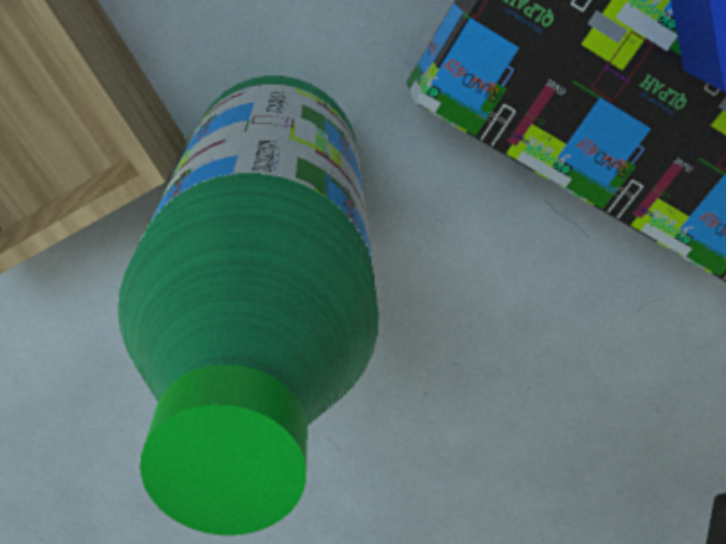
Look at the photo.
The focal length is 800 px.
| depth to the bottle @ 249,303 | 160mm |
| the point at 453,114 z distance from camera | 269mm |
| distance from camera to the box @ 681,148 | 278mm |
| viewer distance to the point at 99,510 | 376mm |
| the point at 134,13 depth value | 282mm |
